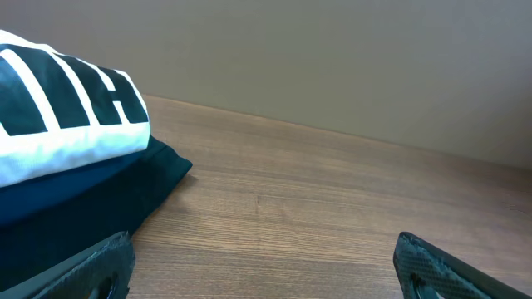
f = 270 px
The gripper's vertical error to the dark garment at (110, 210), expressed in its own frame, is 87 mm down.
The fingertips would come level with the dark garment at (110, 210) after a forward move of 127 mm.
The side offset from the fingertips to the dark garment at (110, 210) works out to 144 mm left.
